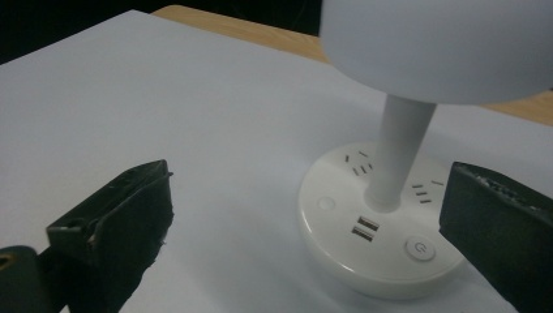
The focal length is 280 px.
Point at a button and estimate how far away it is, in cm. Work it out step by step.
Location: (419, 247)
Endpoints: (406, 248), (433, 248)
Apparent span = 433 - 406 = 27 px
Physical span: about 1.6 cm
Distance = focal length * physical span / apparent span = 280 * 1.6 / 27 = 16.6 cm
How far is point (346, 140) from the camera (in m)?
0.281
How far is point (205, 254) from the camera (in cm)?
21.3
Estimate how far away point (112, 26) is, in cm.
54.5
